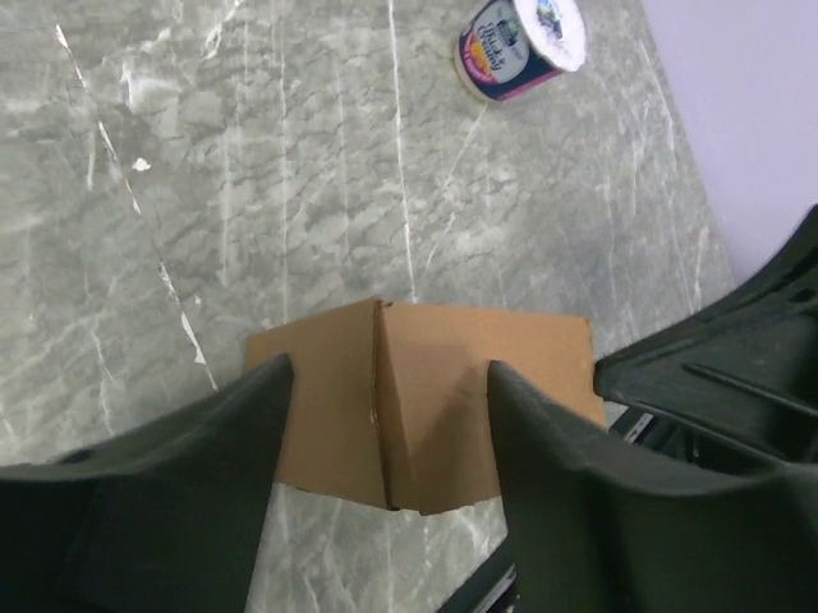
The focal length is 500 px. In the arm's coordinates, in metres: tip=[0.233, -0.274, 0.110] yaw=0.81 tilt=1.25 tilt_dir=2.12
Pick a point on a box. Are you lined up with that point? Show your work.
Box: pixel (435, 382)
Spot straight below the gripper: (387, 369)
Gap right in the picture ~ 0.010 m
Gap up in the picture ~ -0.004 m
Picture right, in the arm's axes = (cos(yaw), sin(yaw)) = (cos(0.81), sin(0.81)) = (0.689, 0.724)
Picture up, in the arm's axes = (-sin(yaw), cos(yaw)) = (-0.724, 0.689)
Move = gap right * picture right + gap up * picture up = 0.010 * (0.689, 0.724) + (-0.004) * (-0.724, 0.689) = (0.010, 0.004) m
Target = tip + move = (0.233, -0.274) + (0.010, 0.004) = (0.243, -0.270) m
Distance to move = sqrt(0.010**2 + 0.004**2) = 0.011 m
Lined up (within 0.02 m)? 0.011 < 0.02, so yes
